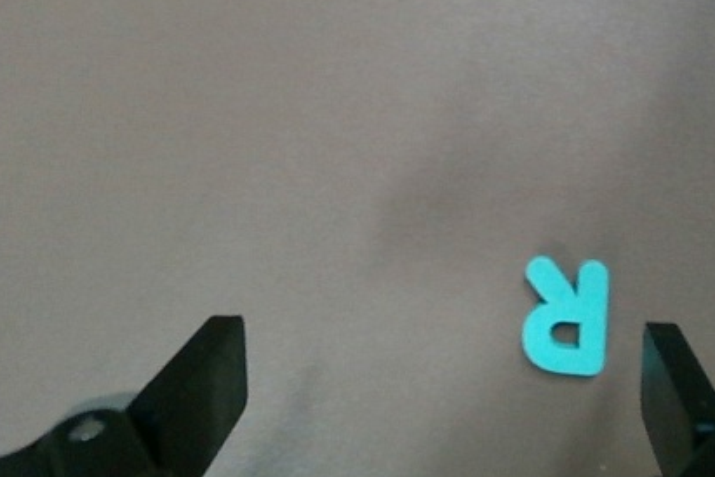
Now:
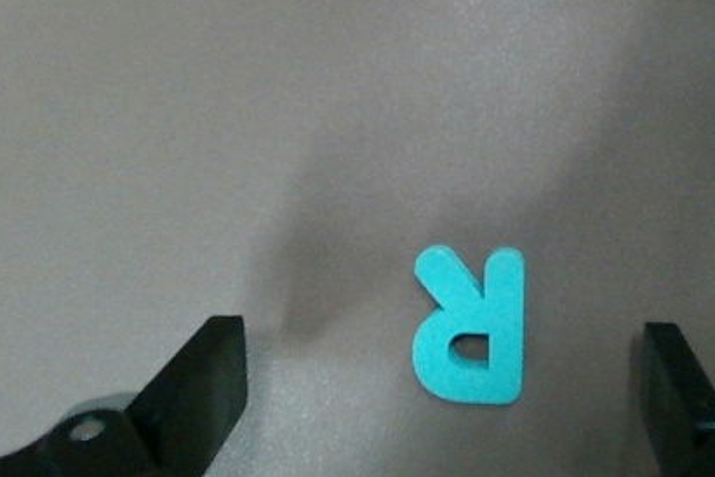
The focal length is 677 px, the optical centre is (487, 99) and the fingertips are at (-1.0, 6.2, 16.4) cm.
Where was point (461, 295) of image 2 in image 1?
[560, 293]
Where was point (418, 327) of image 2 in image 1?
[527, 315]
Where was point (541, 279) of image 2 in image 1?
[619, 285]
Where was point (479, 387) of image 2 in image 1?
[571, 362]
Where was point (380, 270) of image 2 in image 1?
[497, 272]
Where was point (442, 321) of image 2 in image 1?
[545, 312]
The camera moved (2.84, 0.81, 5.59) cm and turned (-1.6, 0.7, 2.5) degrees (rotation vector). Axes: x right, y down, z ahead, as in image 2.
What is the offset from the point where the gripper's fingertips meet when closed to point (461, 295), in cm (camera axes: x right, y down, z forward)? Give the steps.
Same point in image 1: (560, 293)
Lens distortion: small
Without the rotation = (560, 293) rotated by (1.6, -0.7, -2.5) degrees = (559, 269)
Parallax in x = 559 − 461 = 98 px
Pixels from centre = 559 − 487 = 72 px
Depth = (focal length × move right − pixels from centre × move ahead) / parallax = (677 × 2.84 − 72 × 5.59) / 98 = (1922.68 − 402.48) / 98 = 1520.2 / 98 = 15.5 cm
Right of the camera = (x − centre x) × depth / focal length = (461 − 487) × 15.5 / 677 = -0.6 cm
Down from the camera = (y − centre y) × depth / focal length = (295 − 99) × 15.5 / 677 = 4.5 cm
Offset = (right, down, depth) − fingertips = (-0.6, 4.5, 15.5) − (-1.0, 6.2, 16.4) = (0.4, -1.7, -0.9) cm
Between the fingers? maybe
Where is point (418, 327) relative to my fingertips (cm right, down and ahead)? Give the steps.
Same point in image 1: (527, 315)
Lens distortion: small
Without the rotation = (527, 315) rotated by (1.6, -0.7, -2.5) degrees = (527, 292)
Parallax in x = 527 − 418 = 109 px
Pixels from centre = 527 − 487 = 40 px
Depth = (focal length × move right − pixels from centre × move ahead) / parallax = (677 × 2.84 − 40 × 5.59) / 109 = (1922.68 − 223.6) / 109 = 1699.08 / 109 = 15.6 cm
Right of the camera = (x − centre x) × depth / focal length = (418 − 487) × 15.6 / 677 = -1.6 cm
Down from the camera = (y − centre y) × depth / focal length = (327 − 99) × 15.6 / 677 = 5.3 cm
Offset = (right, down, depth) − fingertips = (-1.6, 5.3, 15.6) − (-1.0, 6.2, 16.4) = (-0.6, -0.9, -0.8) cm
Between the fingers? maybe
